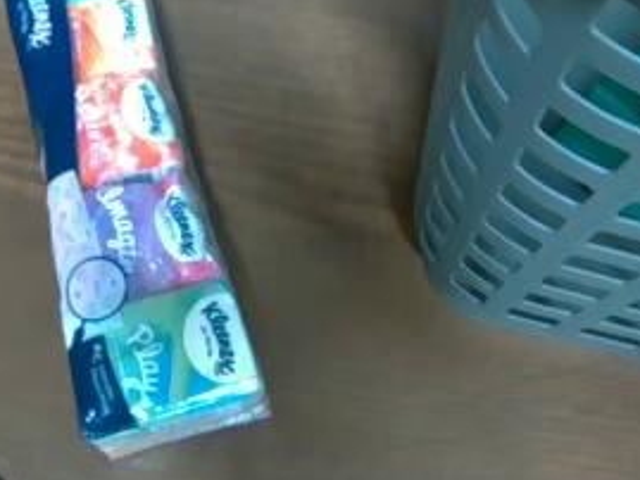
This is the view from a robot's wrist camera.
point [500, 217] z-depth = 26.8 centimeters
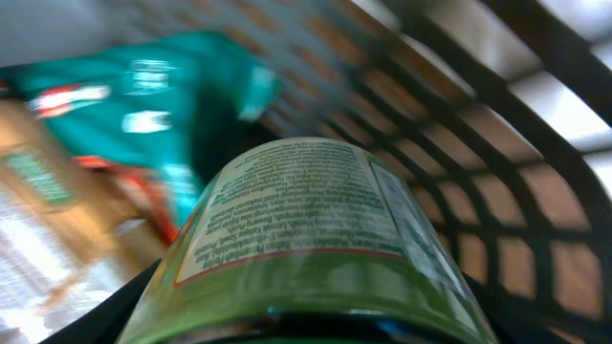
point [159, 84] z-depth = 13.8 centimeters
